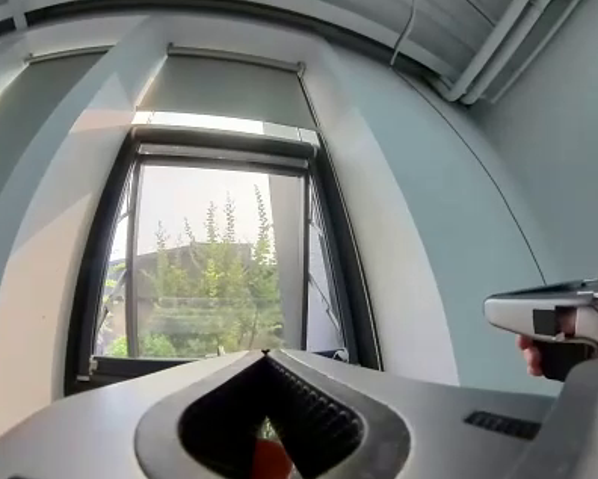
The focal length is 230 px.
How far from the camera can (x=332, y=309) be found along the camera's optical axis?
717 millimetres

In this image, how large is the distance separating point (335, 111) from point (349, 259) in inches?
23.37

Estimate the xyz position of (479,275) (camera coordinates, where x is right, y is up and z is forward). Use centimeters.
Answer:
(46.9, -9.3, 52.0)

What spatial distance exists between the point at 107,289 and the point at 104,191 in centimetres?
29.7

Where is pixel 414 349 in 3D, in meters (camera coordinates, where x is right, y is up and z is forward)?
(0.268, -0.251, 0.476)

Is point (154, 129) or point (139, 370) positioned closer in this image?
point (139, 370)

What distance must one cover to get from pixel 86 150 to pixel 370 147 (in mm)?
772

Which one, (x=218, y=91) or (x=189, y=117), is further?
(x=218, y=91)

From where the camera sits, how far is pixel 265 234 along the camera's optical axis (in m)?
0.92

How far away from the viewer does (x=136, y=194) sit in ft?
2.31

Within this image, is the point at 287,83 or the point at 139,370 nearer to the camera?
the point at 139,370

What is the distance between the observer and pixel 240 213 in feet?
2.89

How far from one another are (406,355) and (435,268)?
0.714 feet

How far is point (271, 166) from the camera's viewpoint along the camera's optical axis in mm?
903

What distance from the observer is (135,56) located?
21.22 inches

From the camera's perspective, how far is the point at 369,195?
67.0 cm

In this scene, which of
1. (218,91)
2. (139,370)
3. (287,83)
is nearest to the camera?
(139,370)

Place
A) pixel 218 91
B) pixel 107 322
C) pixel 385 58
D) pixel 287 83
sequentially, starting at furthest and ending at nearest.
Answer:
pixel 385 58, pixel 287 83, pixel 218 91, pixel 107 322

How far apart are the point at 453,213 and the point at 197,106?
97.2cm

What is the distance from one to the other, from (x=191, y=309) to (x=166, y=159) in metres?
0.58

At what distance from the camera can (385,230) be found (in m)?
0.60

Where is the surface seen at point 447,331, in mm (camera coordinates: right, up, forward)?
(298, -181, 405)

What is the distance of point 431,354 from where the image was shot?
1.417 ft
